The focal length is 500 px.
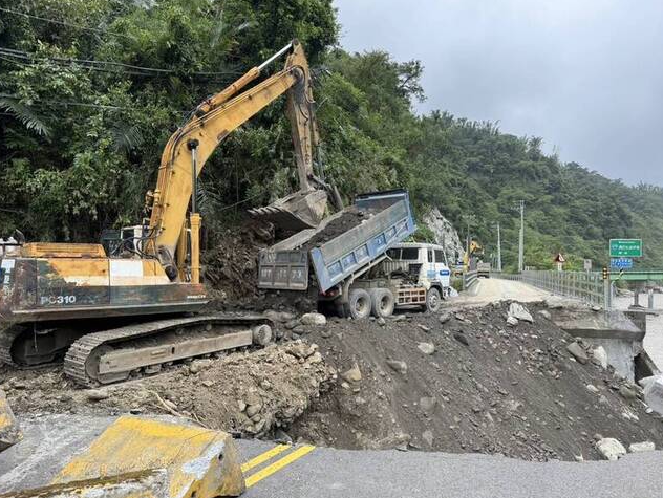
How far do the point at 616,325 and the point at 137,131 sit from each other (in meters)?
14.2

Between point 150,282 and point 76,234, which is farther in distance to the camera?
point 76,234

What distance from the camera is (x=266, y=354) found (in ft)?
25.8

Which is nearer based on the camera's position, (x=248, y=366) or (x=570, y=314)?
(x=248, y=366)

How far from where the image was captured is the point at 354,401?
7.71 metres

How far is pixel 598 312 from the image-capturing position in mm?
14828

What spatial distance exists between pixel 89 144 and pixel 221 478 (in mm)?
10606

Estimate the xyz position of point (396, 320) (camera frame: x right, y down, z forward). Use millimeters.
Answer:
(1446, 1599, 11166)

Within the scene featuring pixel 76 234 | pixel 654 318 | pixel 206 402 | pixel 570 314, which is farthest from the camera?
pixel 654 318

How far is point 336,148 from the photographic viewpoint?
1793 cm

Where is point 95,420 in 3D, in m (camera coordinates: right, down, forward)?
(-2.51, 1.83, 5.29)

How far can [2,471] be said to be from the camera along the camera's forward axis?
4.00 meters

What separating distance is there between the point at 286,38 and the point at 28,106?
735 centimetres

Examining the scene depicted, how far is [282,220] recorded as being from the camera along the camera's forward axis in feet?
38.5

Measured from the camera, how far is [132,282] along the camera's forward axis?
23.5ft

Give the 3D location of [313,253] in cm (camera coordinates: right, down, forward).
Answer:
(-38, 8, 1019)

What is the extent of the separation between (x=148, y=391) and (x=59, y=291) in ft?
5.65

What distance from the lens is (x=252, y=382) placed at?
23.2 ft

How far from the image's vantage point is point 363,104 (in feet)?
93.6

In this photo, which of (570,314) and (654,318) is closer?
(570,314)

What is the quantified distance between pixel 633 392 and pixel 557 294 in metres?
12.5

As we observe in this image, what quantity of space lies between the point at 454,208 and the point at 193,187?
6217cm

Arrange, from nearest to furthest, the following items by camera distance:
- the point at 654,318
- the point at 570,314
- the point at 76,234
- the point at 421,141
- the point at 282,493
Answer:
the point at 282,493, the point at 76,234, the point at 570,314, the point at 654,318, the point at 421,141
